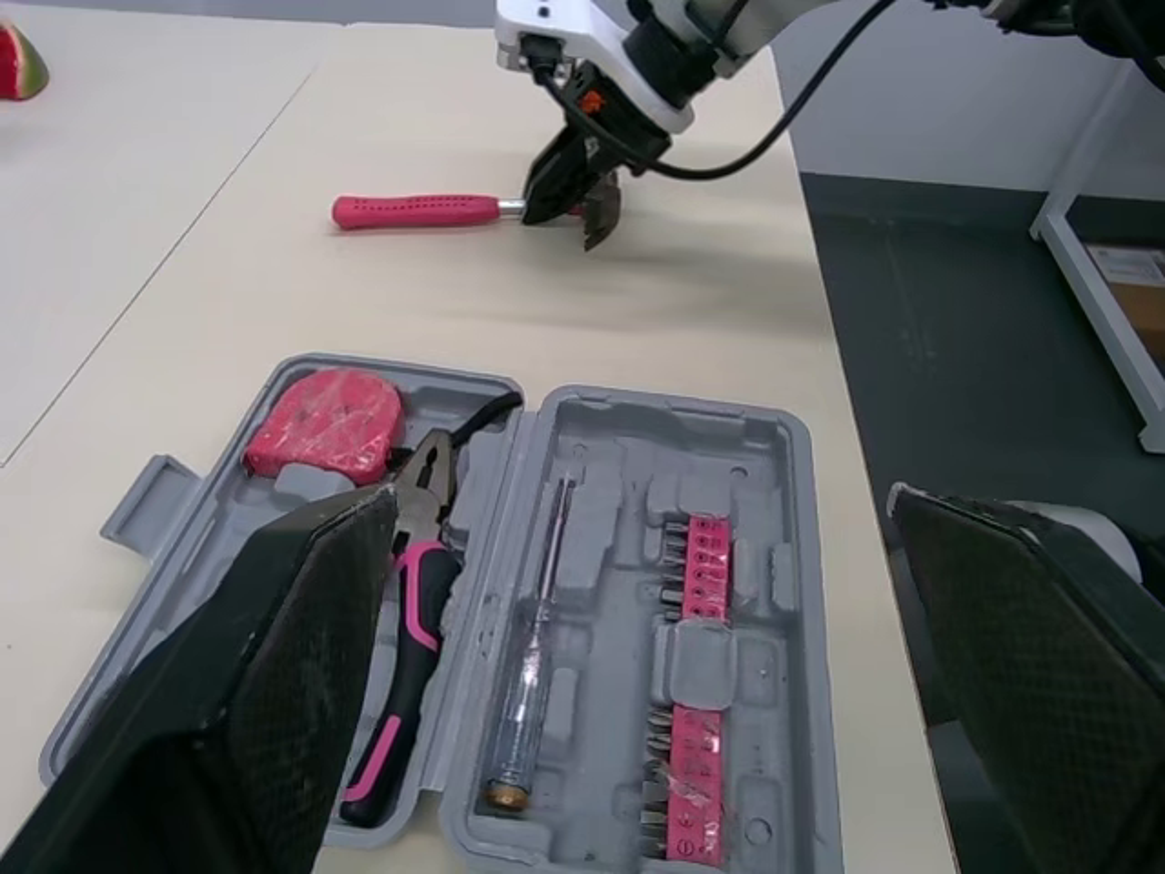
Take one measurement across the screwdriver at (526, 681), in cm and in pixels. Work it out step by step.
Physical size ≈ 12.8 cm
Endpoints: (503, 810), (564, 477)
Size in pixels = √((564 − 503)² + (810 − 477)²) = 339 px
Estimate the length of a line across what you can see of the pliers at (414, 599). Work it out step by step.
Physical size ≈ 15.4 cm
Endpoints: (377, 823), (442, 430)
Size in pixels = √((442 − 377)² + (823 − 430)²) = 398 px
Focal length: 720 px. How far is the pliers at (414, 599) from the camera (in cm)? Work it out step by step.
Distance from the camera = focal length × physical size / size in pixels = 720 × 15.4 / 398 = 27.9 cm
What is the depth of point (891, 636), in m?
0.273
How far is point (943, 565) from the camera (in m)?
0.089
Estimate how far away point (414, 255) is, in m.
0.429
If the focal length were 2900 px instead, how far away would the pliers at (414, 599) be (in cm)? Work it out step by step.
Distance from the camera = focal length × physical size / size in pixels = 2900 × 15.4 / 398 = 112.2 cm
